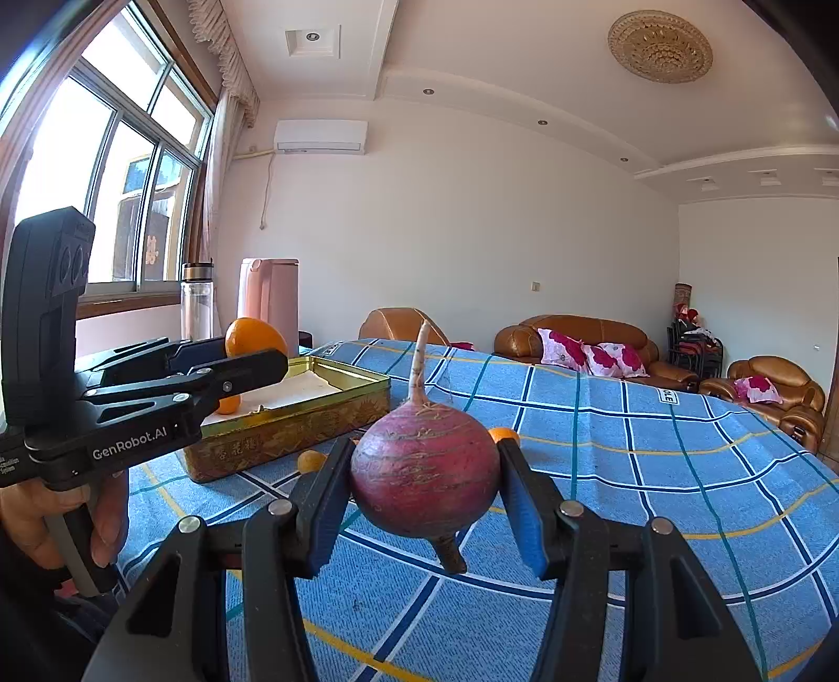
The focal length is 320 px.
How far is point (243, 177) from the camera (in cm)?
213.9
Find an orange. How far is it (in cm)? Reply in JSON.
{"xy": [249, 334], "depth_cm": 15.8}
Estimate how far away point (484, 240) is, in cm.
275.2
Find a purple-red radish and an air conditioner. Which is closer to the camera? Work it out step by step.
Purple-red radish: pixel (426, 467), depth ~ 8.9 cm
Air conditioner: pixel (319, 136), depth ~ 208.9 cm
Depths: 8.9 < 208.9
Answer: purple-red radish
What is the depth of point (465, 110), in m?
2.41
